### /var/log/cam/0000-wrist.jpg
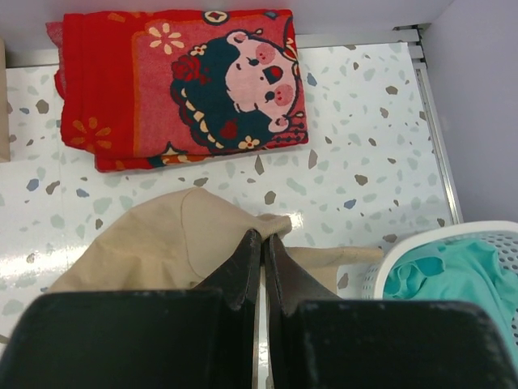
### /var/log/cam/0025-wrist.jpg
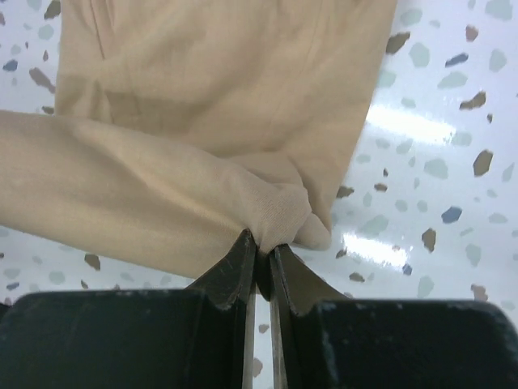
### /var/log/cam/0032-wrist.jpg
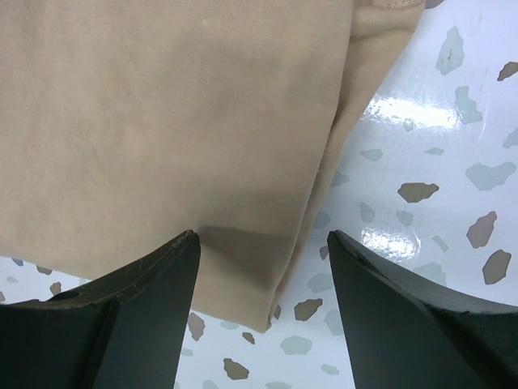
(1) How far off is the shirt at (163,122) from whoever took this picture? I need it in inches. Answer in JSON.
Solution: {"value_in": 5.8}
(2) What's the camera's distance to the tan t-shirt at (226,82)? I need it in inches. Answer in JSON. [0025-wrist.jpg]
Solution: {"value_in": 10.0}
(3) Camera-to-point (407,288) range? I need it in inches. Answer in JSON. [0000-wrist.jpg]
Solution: {"value_in": 15.8}
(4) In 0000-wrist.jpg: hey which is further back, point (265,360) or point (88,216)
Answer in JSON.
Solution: {"value": "point (88,216)"}
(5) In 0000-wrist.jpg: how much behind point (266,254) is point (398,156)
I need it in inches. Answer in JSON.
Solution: {"value_in": 13.4}
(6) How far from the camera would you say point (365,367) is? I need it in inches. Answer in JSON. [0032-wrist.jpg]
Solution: {"value_in": 3.8}
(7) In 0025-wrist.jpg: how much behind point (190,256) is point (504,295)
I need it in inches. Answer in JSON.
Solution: {"value_in": 3.6}
